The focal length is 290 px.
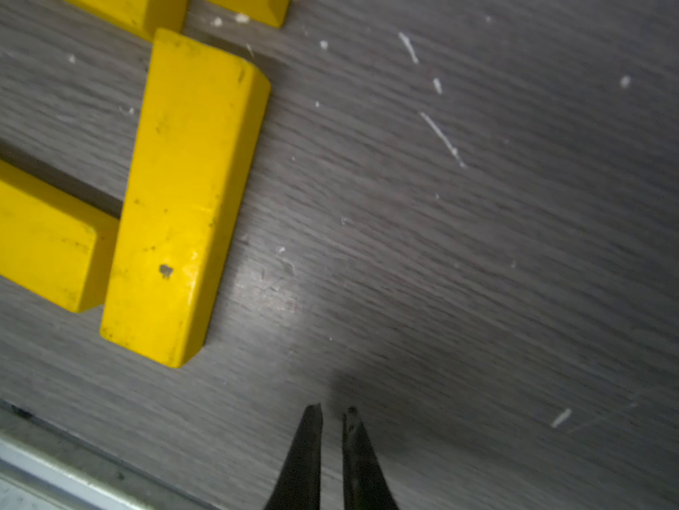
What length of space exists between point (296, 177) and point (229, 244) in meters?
0.032

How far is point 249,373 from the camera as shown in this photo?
10.6cm

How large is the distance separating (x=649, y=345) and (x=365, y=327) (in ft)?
0.288

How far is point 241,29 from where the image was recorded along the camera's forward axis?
8.8 cm

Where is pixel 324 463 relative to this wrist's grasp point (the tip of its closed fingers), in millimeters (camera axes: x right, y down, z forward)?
(-8, 22, 13)

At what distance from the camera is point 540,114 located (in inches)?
3.17

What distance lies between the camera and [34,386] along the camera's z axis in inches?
4.74

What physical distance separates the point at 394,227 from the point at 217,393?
0.088m

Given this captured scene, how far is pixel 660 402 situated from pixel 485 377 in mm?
54

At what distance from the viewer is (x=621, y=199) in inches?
3.19

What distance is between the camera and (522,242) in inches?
3.41

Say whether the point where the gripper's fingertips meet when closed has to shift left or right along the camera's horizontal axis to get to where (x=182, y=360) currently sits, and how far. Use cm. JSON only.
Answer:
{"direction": "left", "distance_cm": 5.5}

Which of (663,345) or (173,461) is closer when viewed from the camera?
(663,345)

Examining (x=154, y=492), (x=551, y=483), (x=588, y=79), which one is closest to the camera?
(x=588, y=79)

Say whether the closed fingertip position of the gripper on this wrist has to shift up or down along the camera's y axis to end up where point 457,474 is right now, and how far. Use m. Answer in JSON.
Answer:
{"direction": "down", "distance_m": 0.022}

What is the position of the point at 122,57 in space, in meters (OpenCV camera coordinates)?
(-0.070, -0.060, 0.094)

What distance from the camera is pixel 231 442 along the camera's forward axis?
0.369 feet

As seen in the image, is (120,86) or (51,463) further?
(51,463)

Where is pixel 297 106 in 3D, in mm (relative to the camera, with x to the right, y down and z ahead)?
(-13, -43, 89)

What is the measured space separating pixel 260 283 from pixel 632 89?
0.121 metres

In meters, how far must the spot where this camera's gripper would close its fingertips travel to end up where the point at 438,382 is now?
0.033

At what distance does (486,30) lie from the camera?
79 millimetres

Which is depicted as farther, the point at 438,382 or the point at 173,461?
the point at 173,461

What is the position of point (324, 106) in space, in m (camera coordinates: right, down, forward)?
(-0.004, -0.042, 0.088)

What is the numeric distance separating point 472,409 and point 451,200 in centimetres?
6.7

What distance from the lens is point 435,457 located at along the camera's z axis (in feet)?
0.332

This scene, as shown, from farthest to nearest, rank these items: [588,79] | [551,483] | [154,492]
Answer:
[154,492], [551,483], [588,79]
